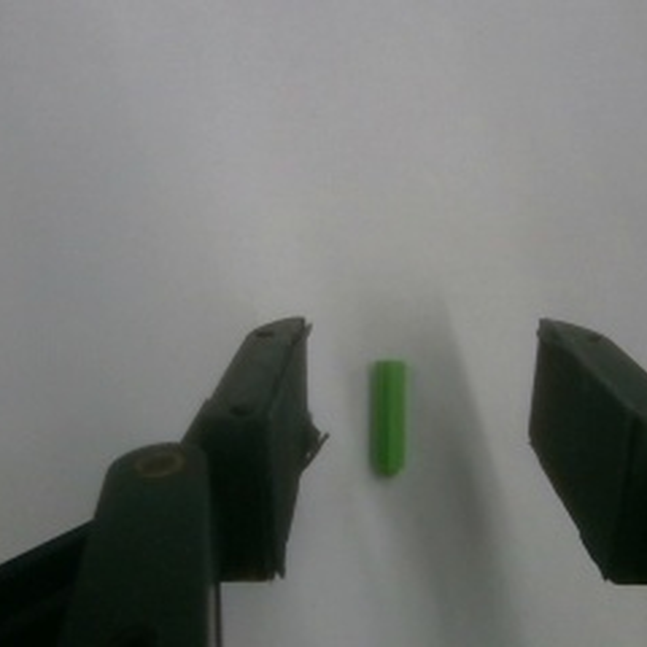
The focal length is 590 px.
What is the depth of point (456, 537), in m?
0.133
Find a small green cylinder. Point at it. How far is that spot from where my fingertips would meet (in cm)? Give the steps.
Where the fingertips would meet: pixel (414, 357), depth ~ 11.2 cm
Small green cylinder: pixel (386, 413), depth ~ 13.4 cm
Ahead = object depth - fingertip depth = 13.4 - 11.2 = 2.2 cm
Right of the fingertips ~ -0.5 cm
Down from the fingertips ~ 1.4 cm
Distance = sqrt(ahead**2 + right**2 + down**2) = sqrt(2.2**2 + (-0.5)**2 + 1.4**2) = 2.7 cm
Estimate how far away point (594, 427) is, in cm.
8.0
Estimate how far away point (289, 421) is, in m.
0.086
